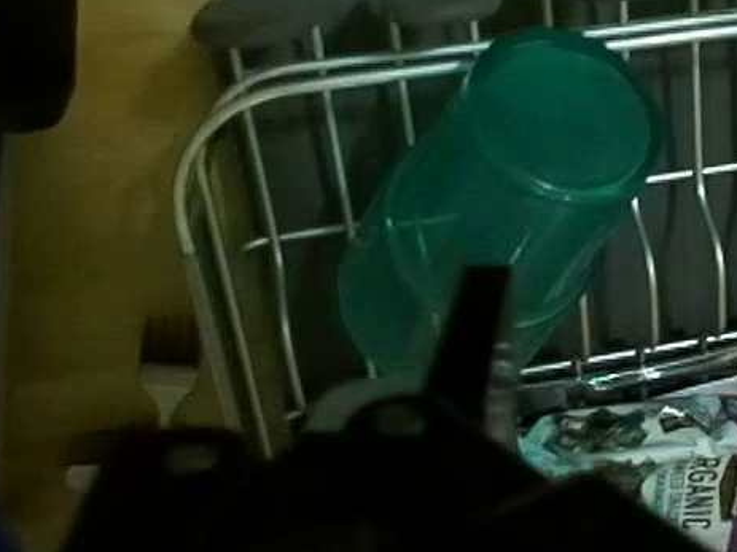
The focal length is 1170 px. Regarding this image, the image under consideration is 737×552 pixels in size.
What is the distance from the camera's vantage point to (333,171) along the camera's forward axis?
0.494 m

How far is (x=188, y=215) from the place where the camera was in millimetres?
429

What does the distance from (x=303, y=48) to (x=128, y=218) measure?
0.441ft

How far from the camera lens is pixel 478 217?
0.375m

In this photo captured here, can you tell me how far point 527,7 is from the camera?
1.581ft

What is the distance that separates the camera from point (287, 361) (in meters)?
0.499

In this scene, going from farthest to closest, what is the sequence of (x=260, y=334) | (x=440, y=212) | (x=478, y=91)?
(x=260, y=334)
(x=440, y=212)
(x=478, y=91)

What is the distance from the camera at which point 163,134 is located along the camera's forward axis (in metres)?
0.534

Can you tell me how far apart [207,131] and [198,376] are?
213mm

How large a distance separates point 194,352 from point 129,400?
0.042m

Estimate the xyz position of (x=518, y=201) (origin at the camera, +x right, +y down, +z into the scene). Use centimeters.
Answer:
(4.6, -2.3, 36.1)

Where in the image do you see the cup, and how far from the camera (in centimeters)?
(514, 193), 35.8 centimeters

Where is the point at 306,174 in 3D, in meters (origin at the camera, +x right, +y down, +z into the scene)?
(-0.024, -0.043, 0.496)

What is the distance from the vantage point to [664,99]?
492 mm

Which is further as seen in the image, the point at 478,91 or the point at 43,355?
the point at 43,355

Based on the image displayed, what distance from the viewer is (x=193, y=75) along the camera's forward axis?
0.520 meters

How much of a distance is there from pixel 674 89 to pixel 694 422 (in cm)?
15.2

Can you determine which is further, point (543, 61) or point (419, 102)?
point (419, 102)
